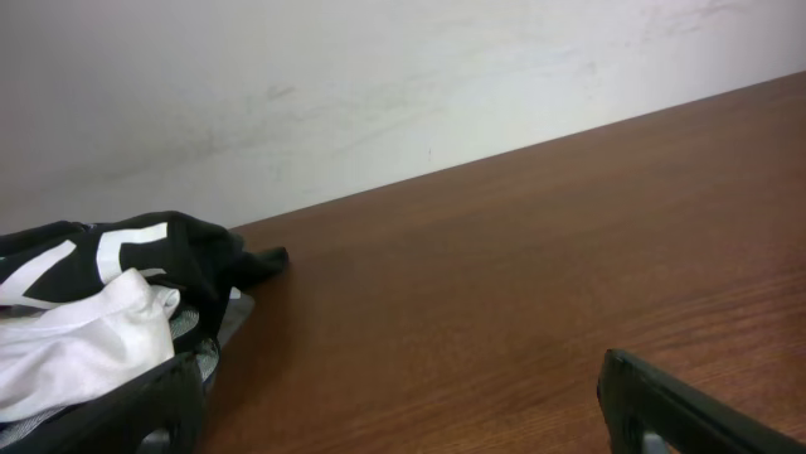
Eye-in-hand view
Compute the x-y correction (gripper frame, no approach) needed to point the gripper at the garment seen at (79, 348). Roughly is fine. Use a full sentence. Aligning the claw with the garment seen at (79, 348) in the gripper's frame takes 19 centimetres left and 10 centimetres down.
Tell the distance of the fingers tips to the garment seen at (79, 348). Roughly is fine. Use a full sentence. From the fingertips, the distance to the garment seen at (79, 348) comes to 25 centimetres.
